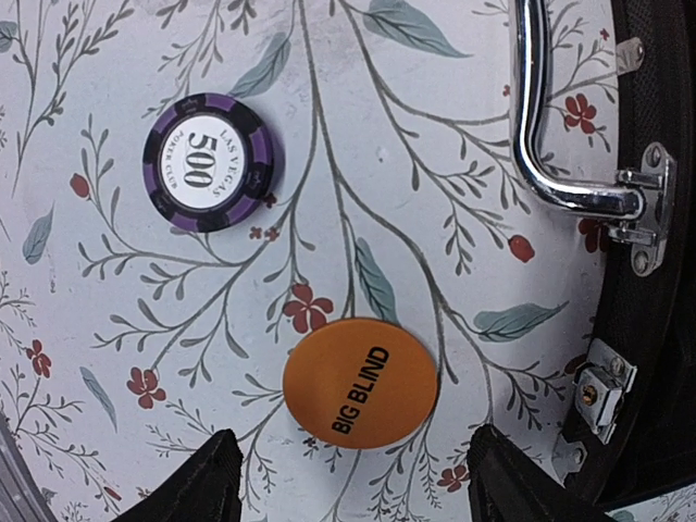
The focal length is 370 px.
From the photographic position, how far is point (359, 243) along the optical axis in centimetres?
10.5

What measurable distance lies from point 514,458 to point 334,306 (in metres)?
0.065

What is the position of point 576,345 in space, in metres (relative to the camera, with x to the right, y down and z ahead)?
(0.077, 0.030, 0.108)

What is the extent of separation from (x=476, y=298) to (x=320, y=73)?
8.0cm

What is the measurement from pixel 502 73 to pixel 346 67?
4.5cm

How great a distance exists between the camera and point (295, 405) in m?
0.113

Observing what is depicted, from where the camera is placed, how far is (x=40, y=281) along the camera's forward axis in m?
0.114

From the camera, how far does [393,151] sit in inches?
3.90

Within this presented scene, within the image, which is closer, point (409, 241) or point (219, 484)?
point (219, 484)

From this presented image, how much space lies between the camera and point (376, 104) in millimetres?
96

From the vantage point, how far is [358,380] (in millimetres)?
110

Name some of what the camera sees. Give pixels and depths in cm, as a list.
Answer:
- latch (596,392): 8.4 cm

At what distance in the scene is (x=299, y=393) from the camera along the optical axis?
0.112 m

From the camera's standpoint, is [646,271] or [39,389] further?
[39,389]

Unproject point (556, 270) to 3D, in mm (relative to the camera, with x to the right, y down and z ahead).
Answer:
(64, 4, 103)

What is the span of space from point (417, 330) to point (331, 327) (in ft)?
0.085

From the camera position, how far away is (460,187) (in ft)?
0.328

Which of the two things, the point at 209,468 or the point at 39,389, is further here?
the point at 39,389
